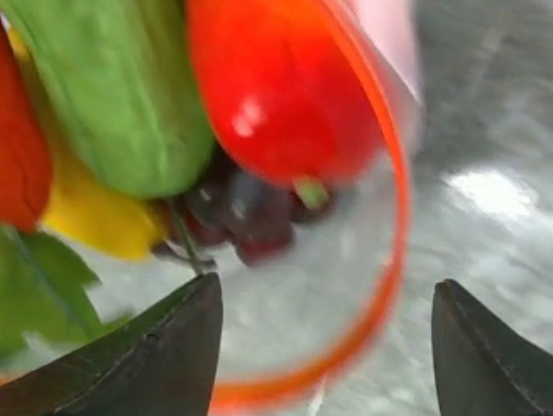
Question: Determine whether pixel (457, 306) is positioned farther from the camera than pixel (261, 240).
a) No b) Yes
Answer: a) No

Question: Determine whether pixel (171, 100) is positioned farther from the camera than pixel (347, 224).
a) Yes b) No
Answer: b) No

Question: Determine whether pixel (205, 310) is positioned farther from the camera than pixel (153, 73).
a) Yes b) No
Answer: b) No

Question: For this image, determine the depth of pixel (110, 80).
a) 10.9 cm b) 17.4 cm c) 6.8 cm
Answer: b) 17.4 cm

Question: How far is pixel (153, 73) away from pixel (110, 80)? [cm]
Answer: 1.1 cm

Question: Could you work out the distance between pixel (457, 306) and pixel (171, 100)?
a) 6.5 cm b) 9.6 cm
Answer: b) 9.6 cm

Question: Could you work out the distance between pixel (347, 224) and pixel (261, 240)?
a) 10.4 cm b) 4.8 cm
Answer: a) 10.4 cm

